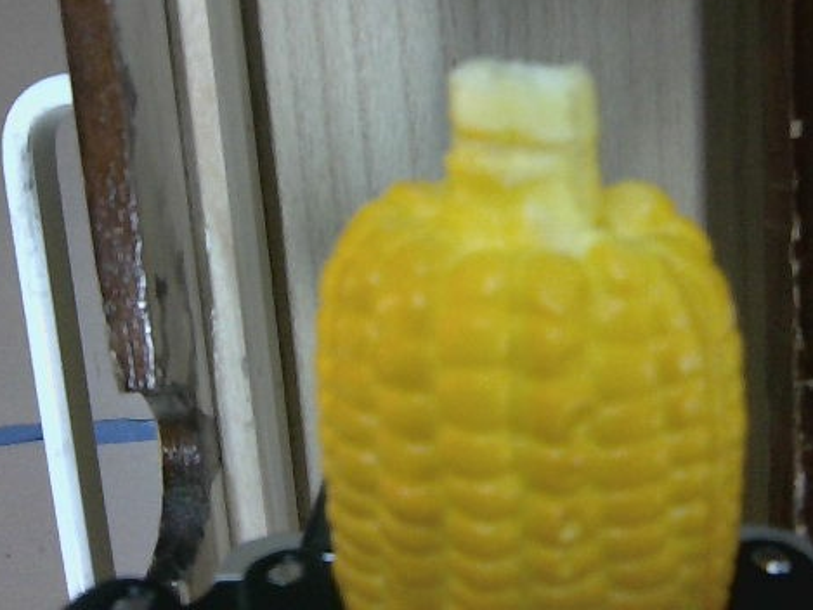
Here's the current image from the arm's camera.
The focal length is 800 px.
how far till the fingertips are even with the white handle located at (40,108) ~3.6 centimeters.
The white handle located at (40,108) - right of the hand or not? No.
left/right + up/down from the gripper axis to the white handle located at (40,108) 10.6 centimeters to the left, 7.5 centimeters up.
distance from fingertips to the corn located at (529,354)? ~7.3 centimeters.
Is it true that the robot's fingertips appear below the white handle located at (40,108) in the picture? Yes.
